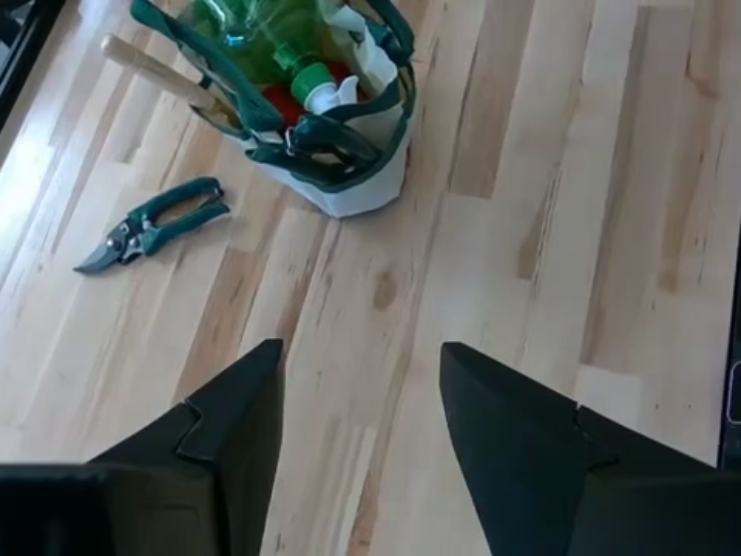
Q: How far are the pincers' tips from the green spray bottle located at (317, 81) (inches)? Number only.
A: 9.8
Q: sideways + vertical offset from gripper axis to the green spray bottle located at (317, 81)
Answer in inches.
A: 0.4 to the left; 2.6 up
